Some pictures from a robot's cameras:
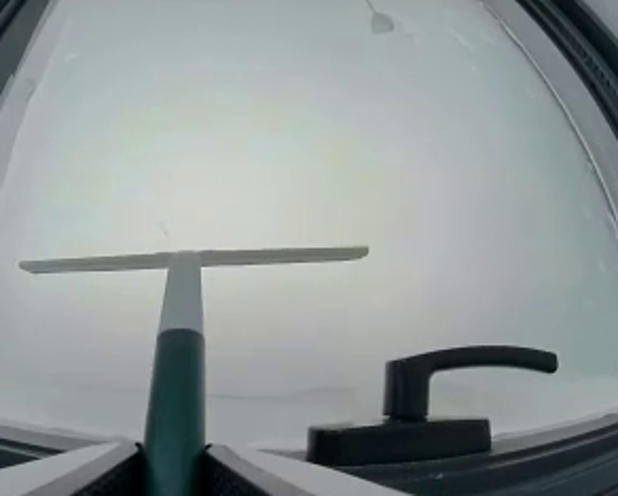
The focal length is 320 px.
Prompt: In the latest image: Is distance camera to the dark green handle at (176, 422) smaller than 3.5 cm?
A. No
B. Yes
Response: A

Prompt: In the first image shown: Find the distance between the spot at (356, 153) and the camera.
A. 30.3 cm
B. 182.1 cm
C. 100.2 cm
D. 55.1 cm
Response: A

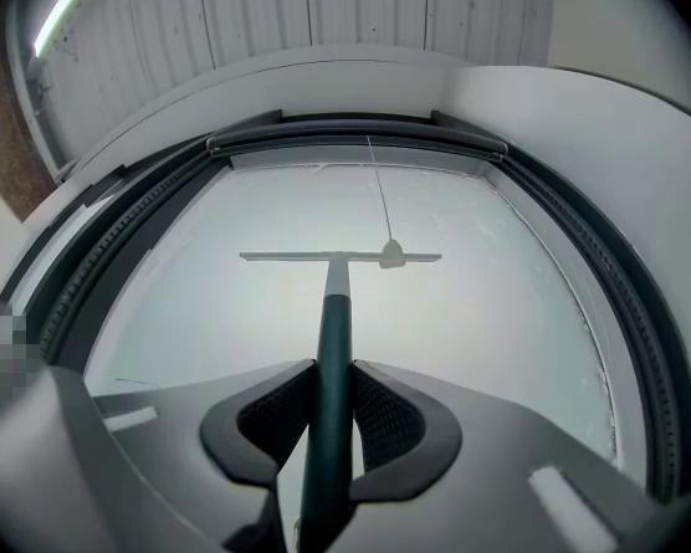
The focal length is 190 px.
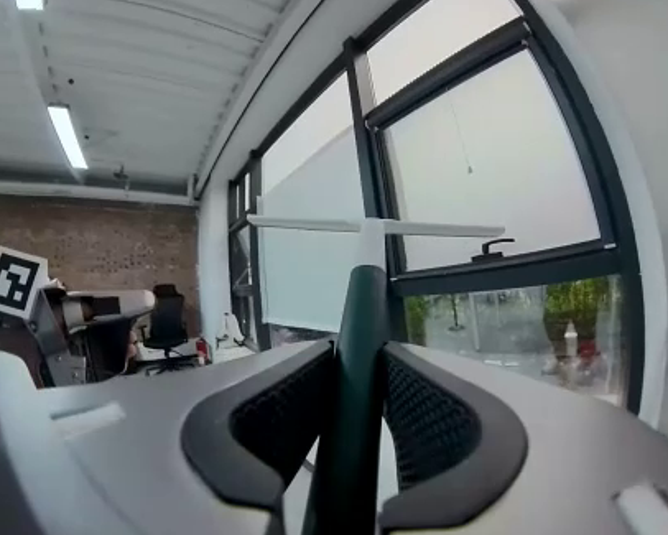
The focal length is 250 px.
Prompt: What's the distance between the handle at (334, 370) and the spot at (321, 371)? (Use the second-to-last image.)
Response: 0.7 cm

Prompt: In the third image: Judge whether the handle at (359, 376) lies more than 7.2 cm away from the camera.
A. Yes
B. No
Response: A

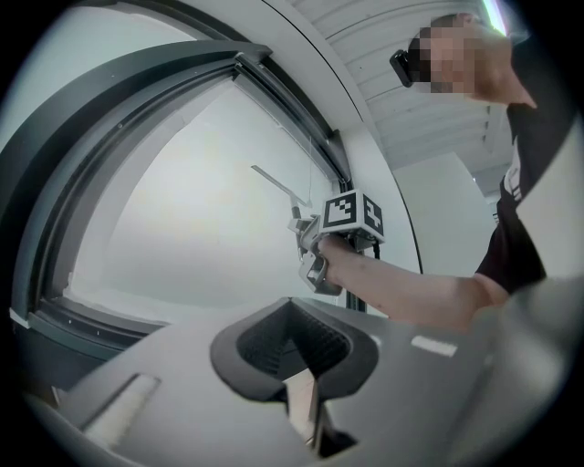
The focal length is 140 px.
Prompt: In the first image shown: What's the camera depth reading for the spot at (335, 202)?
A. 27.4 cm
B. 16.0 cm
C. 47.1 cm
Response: A

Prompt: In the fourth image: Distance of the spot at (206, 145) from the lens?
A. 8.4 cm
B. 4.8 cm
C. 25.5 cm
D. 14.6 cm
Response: C

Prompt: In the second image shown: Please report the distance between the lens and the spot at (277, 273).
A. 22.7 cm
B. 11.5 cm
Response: A

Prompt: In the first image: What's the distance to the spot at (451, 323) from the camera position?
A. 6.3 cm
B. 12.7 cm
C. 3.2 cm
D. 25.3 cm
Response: D

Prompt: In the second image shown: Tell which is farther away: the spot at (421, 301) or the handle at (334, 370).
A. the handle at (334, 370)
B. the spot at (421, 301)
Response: B

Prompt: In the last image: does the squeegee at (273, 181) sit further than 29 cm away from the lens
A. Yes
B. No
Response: A

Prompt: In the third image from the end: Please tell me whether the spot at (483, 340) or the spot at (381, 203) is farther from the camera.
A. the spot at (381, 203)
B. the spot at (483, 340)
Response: A

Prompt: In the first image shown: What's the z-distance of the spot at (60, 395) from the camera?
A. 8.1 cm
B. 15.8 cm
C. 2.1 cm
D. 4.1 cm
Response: B

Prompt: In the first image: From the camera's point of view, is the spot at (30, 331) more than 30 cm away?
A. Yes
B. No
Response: B

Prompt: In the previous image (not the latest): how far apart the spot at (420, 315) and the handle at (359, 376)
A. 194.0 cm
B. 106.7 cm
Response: B

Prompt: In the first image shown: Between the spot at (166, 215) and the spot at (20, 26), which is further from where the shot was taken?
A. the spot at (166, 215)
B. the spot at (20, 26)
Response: B

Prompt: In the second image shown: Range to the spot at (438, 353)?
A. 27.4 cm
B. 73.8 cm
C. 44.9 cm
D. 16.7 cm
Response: D

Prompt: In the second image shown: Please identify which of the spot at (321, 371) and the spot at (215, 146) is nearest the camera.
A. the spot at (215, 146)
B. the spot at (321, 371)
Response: B

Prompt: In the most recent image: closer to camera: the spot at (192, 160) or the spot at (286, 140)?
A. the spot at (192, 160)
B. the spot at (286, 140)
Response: A

